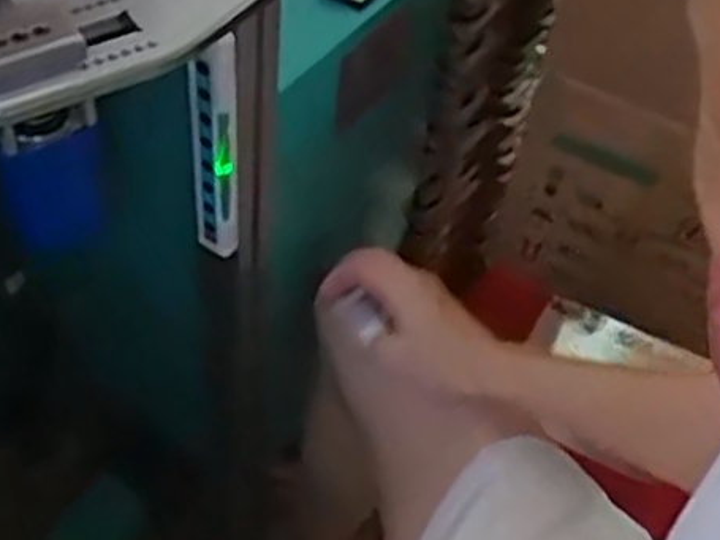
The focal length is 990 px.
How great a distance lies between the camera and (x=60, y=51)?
517mm

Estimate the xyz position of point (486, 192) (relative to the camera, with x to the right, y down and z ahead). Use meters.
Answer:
(0.149, -0.094, 1.216)

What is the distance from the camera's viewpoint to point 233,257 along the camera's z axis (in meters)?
0.71

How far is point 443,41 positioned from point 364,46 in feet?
0.51

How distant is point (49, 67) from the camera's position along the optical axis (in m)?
0.51

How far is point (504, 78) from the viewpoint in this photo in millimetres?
1078

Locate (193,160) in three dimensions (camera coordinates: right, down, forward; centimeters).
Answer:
(-11.1, -7.3, 65.1)

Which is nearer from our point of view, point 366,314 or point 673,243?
point 366,314

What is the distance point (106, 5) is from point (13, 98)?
9.3 centimetres

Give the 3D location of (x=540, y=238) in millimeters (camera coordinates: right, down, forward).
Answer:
(144, -27, 827)

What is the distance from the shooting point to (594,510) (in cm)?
61.6

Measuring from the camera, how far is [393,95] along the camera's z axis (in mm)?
812

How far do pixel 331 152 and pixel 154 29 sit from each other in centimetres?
23.6

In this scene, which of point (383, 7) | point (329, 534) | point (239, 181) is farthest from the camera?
point (329, 534)

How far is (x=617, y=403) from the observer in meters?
0.62

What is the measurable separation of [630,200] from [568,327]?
76.0 centimetres

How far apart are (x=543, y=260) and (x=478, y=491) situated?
27.3 cm

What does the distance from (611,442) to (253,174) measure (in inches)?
11.12

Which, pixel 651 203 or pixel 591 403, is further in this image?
pixel 651 203

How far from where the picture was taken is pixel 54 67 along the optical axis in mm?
515

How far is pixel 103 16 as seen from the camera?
0.55m

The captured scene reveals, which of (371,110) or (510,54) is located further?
(510,54)

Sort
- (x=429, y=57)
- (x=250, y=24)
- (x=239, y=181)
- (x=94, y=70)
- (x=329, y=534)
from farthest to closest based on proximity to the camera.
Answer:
(x=329, y=534)
(x=429, y=57)
(x=239, y=181)
(x=250, y=24)
(x=94, y=70)
